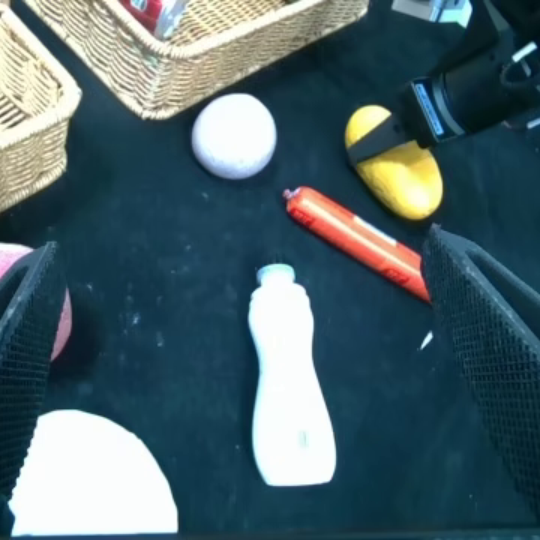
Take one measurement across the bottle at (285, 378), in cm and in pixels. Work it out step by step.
Physical size ≈ 13.8 cm
Endpoints: (273, 264), (298, 485)
Size in the image = √((298 - 273)² + (485 - 264)²) = 222 px
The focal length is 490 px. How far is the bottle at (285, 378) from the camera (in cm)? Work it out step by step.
Depth = focal length × physical size / size in the image = 490 × 13.8 / 222 = 30.5 cm
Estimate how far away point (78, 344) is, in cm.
28.7
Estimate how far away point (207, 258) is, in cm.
34.7
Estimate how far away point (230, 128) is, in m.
0.360
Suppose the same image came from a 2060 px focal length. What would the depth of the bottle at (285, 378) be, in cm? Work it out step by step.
Depth = focal length × physical size / size in the image = 2060 × 13.8 / 222 = 128.1 cm
